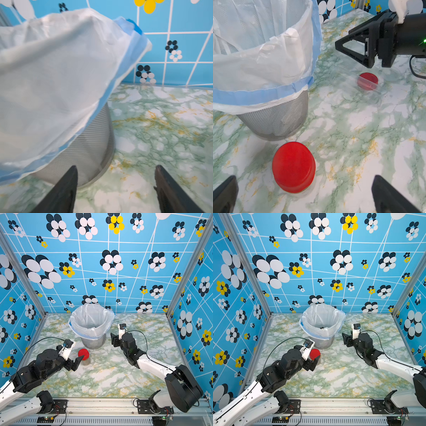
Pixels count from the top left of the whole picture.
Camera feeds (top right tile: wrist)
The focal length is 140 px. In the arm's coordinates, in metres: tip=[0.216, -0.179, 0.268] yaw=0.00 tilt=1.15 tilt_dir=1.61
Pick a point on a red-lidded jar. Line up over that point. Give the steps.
Red-lidded jar: pixel (293, 166)
Going straight down, the gripper lands at: (310, 211)
Gap right in the image ≈ -0.022 m
Gap up in the image ≈ 0.048 m
Image right, in the arm's axes = (cos(yaw), sin(yaw)) = (cos(0.00), sin(0.00)) = (1.000, 0.000)
Image up, in the arm's axes = (-sin(yaw), cos(yaw)) = (0.000, 1.000)
Move = gap right × image right + gap up × image up = -0.022 × (1.000, 0.000) + 0.048 × (0.000, 1.000) = (-0.022, 0.048) m
Target = tip + move = (0.216, -0.179) + (-0.022, 0.048) = (0.194, -0.131) m
Length of the move = √((-0.022)² + 0.048²) = 0.053 m
Lined up to begin with (within 0.02 m)? 0.053 ≥ 0.02, so no
